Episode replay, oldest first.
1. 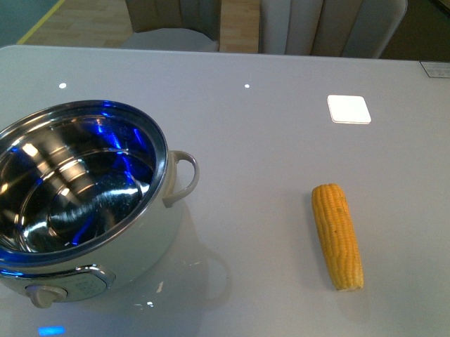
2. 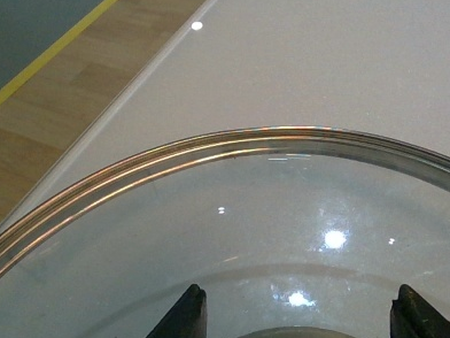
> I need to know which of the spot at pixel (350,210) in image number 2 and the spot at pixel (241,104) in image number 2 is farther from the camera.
Farther: the spot at pixel (241,104) in image number 2
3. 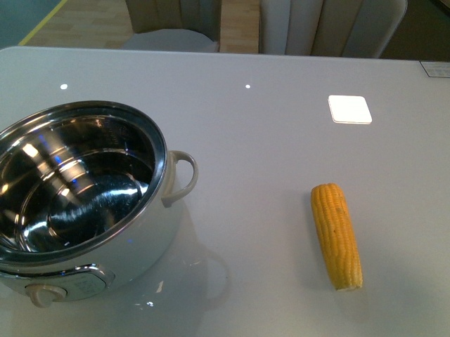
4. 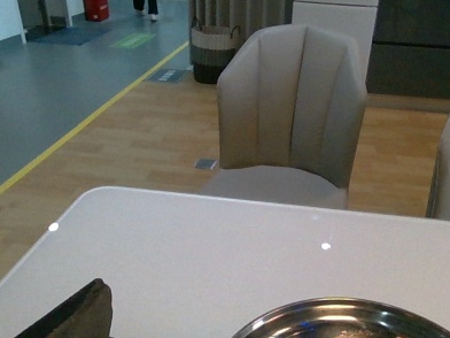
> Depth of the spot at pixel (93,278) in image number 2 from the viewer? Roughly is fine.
Close to 17 cm.
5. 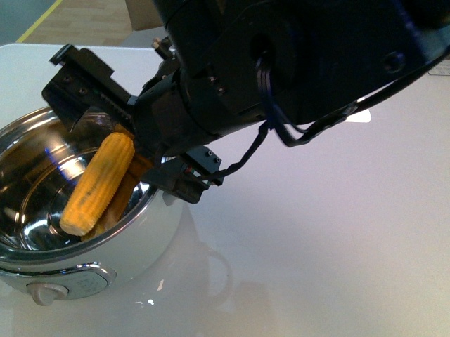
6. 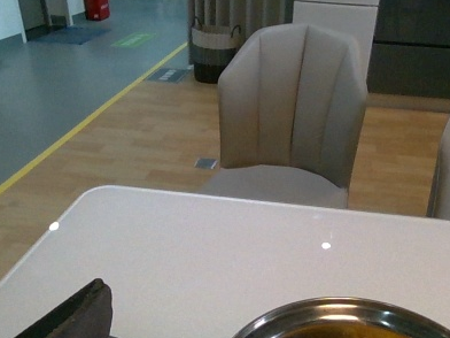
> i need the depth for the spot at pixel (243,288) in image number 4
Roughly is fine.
Around 62 cm.
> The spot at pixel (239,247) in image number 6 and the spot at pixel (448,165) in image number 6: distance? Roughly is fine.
Around 63 cm.
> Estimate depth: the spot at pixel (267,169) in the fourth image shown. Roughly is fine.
The spot at pixel (267,169) in the fourth image shown sits about 159 cm away.
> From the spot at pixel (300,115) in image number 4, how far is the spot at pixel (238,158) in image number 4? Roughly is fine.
Approximately 25 cm.
